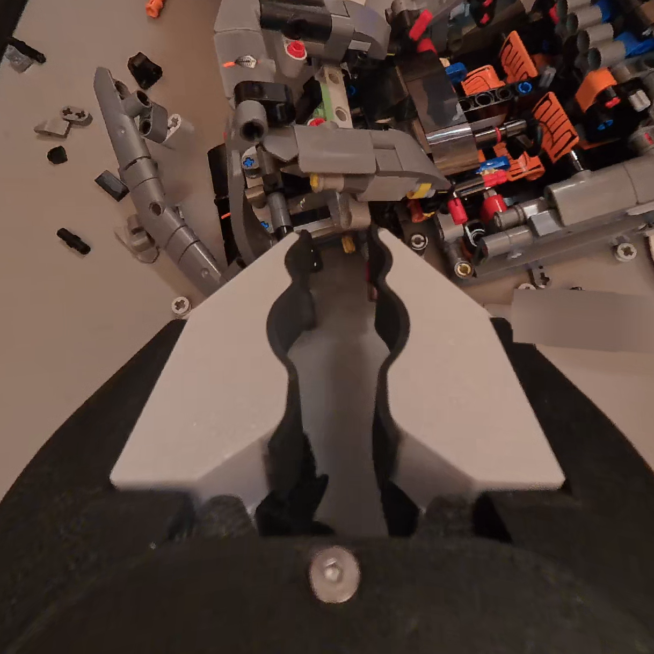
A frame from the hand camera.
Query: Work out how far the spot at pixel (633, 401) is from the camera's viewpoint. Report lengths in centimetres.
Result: The camera is 16.5cm from the spot at pixel (633, 401).
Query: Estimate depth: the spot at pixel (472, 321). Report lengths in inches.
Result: It's about 3.7in away.
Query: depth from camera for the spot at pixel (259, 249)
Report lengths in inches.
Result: The depth is 6.0in.
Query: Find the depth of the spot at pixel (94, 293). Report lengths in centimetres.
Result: I'd estimate 19.2cm.
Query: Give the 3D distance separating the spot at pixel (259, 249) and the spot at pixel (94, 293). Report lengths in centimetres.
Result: It comes to 8.8cm.
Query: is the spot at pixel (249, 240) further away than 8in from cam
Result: no
